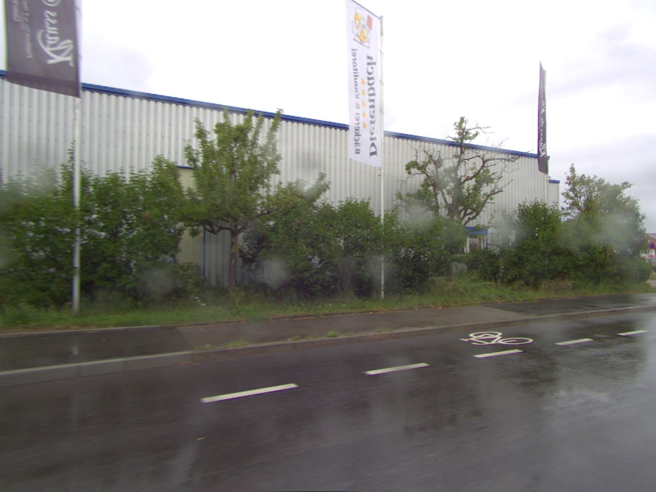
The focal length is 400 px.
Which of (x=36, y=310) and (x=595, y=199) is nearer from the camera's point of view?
(x=36, y=310)

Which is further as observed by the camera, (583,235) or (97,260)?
(583,235)

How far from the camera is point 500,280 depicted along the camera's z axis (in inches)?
567

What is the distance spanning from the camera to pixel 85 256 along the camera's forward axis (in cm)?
893

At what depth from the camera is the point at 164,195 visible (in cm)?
998

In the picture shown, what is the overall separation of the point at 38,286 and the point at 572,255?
15525 millimetres

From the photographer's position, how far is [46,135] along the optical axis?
10790 mm

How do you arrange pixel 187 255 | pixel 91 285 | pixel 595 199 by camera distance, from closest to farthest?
pixel 91 285, pixel 187 255, pixel 595 199

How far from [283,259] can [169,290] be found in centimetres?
314

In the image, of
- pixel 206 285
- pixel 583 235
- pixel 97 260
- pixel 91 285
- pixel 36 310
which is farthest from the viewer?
pixel 583 235

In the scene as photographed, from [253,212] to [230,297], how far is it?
202cm

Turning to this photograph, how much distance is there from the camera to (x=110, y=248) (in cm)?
787

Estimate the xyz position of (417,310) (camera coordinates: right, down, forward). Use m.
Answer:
(2.04, 1.42, 9.27)

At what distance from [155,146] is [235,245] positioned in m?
3.88

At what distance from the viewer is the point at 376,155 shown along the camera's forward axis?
1099 cm

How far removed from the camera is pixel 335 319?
7991 millimetres

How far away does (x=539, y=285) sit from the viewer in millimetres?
13807

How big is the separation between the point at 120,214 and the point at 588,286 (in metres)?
15.5

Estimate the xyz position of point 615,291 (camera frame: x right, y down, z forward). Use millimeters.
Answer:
(10374, 1592, 14848)

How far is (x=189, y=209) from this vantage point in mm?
8651

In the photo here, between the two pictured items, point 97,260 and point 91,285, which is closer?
point 97,260

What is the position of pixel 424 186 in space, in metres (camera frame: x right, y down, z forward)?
(3.42, -2.01, 14.39)

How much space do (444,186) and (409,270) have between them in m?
4.27
